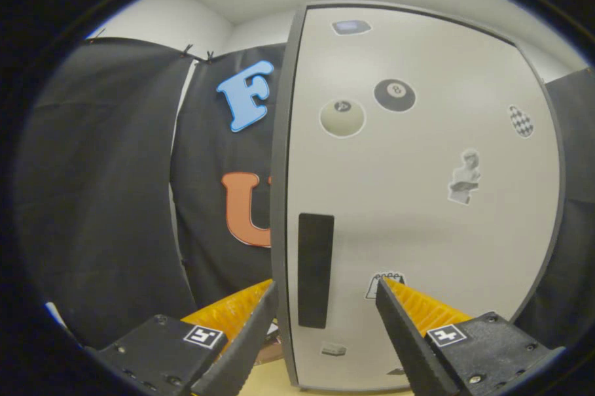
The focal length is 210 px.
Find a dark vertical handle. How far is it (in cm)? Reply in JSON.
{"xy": [314, 223], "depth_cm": 20.9}
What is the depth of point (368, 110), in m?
0.189
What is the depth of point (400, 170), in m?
0.193
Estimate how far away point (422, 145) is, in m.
0.186
